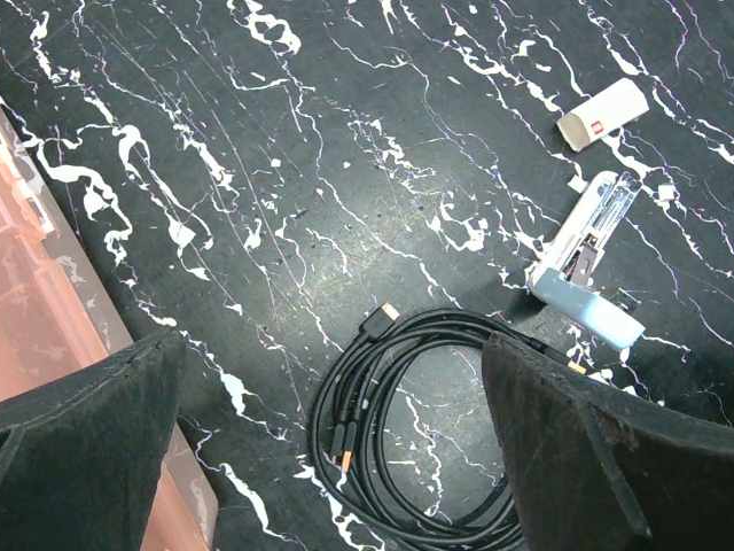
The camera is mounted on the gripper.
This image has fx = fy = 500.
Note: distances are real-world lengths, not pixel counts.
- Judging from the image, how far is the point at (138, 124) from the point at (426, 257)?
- 21.8 cm
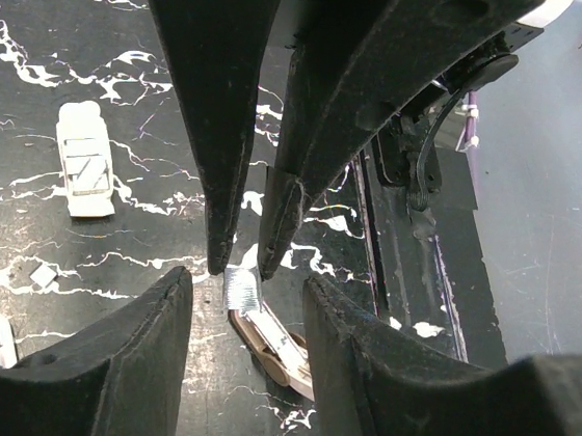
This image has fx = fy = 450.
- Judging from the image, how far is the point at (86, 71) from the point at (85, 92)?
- 2.0 cm
